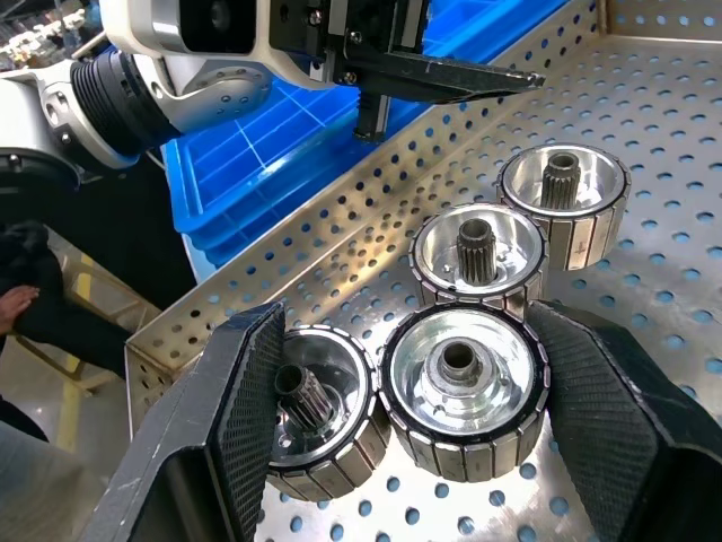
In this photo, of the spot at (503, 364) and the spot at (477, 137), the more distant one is the spot at (477, 137).
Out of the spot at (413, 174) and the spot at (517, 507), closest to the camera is the spot at (517, 507).
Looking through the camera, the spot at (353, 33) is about 16.0 centimeters away.
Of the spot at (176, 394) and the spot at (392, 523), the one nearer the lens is the spot at (176, 394).
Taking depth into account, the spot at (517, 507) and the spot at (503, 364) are 9.4 centimeters apart.
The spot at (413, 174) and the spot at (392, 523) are 21.2 centimeters apart.
